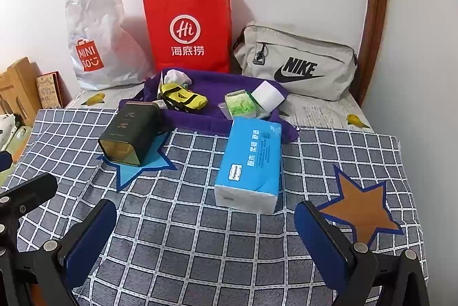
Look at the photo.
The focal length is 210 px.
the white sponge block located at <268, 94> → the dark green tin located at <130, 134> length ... 29 cm.
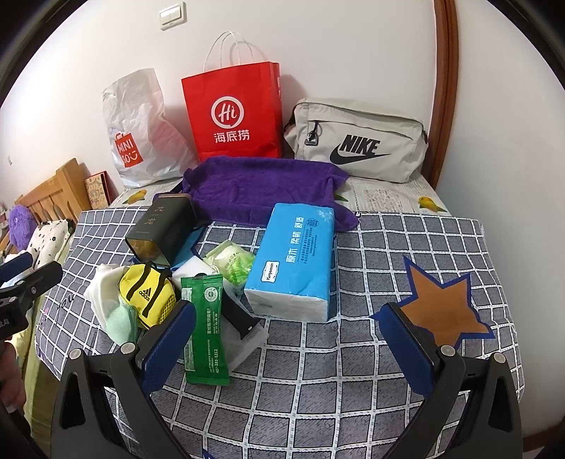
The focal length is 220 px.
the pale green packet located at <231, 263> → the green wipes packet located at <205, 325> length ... 10 cm.
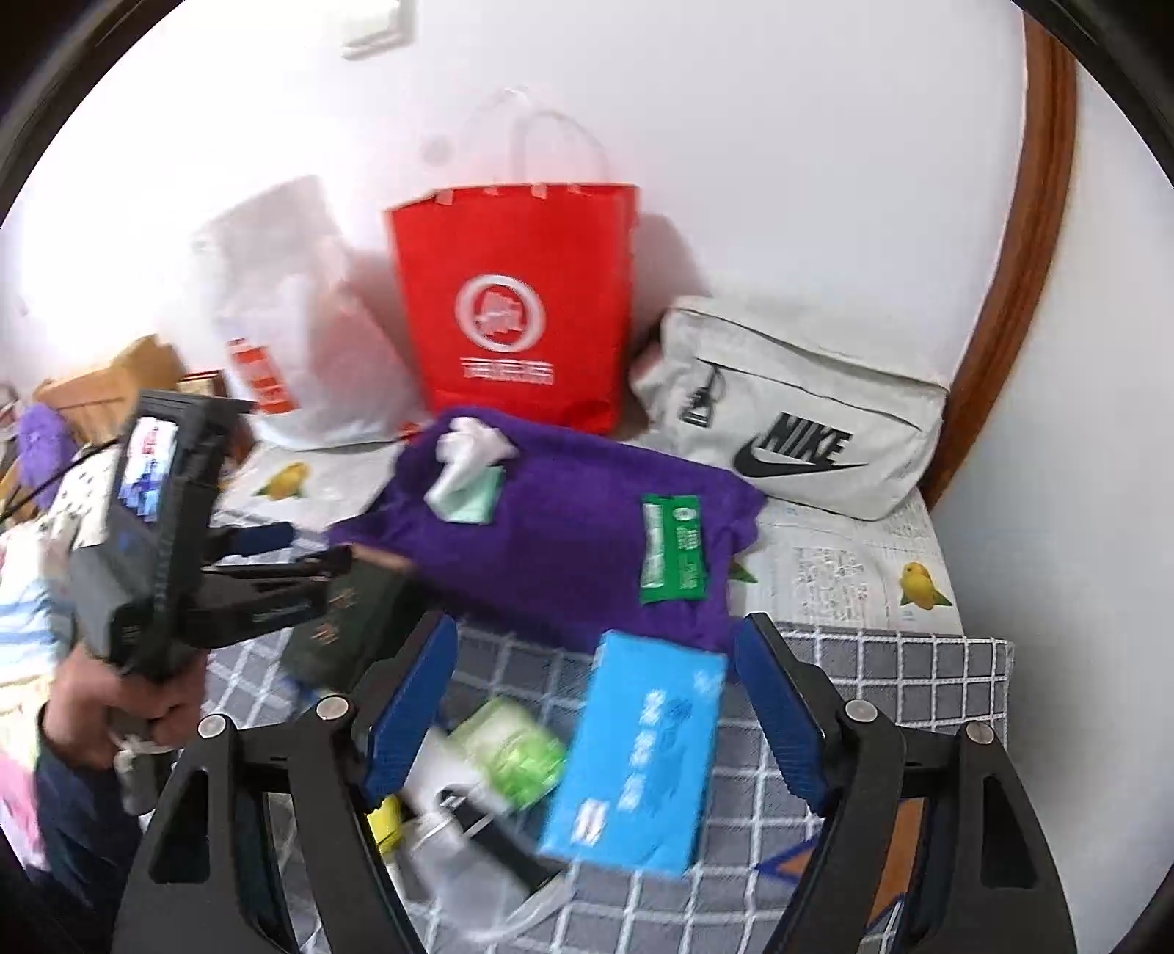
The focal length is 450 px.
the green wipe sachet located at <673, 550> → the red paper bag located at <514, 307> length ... 27 cm.
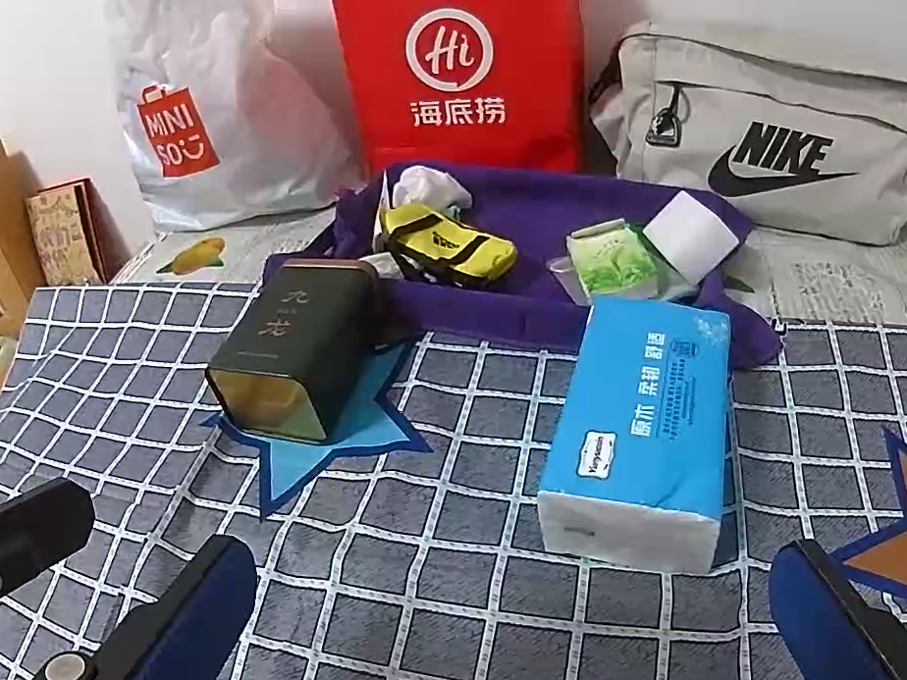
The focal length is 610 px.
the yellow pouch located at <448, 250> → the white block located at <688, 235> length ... 19 cm.
